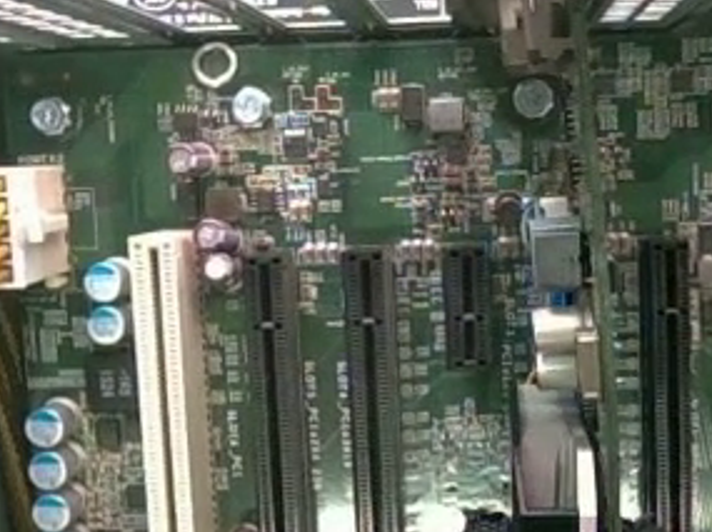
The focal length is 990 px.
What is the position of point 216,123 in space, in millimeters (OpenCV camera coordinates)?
(-28, -30, 211)

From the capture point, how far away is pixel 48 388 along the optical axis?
8.72 inches

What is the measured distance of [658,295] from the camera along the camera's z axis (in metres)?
0.198

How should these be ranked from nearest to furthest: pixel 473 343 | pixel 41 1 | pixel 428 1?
pixel 41 1, pixel 428 1, pixel 473 343

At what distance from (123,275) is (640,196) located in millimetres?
108

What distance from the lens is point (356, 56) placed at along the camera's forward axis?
0.205 meters

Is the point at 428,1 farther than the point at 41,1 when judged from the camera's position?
Yes

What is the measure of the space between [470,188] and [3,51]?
9.8 centimetres

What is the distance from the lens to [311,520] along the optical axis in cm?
21.6

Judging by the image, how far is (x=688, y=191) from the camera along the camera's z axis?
0.198m

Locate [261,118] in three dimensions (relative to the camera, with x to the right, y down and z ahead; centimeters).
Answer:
(-1.9, -3.1, 20.9)

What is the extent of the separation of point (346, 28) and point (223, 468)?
0.315ft

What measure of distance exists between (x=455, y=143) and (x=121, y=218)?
7.2 cm

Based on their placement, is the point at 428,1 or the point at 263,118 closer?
the point at 428,1

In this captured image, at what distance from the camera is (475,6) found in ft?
0.530

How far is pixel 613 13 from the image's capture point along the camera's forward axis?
0.572ft

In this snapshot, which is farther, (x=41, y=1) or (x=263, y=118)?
(x=263, y=118)

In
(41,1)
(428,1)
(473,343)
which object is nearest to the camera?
(41,1)

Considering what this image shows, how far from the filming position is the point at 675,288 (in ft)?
0.645

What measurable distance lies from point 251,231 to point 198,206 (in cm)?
1.2

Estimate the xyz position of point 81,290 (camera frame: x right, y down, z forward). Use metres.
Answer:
(-0.057, 0.005, 0.218)

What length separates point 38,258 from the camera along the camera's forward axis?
20.4 centimetres
